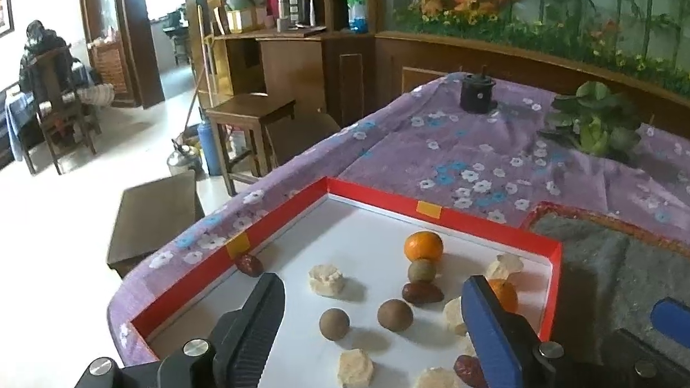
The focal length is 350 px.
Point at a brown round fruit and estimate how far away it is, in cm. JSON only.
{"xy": [393, 314], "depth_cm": 22.3}
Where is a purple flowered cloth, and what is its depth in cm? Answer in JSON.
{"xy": [493, 167], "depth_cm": 45.1}
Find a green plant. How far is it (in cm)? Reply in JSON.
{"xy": [596, 121], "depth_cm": 45.0}
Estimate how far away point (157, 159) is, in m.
2.039
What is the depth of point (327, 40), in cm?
145.5
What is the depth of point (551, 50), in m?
1.194
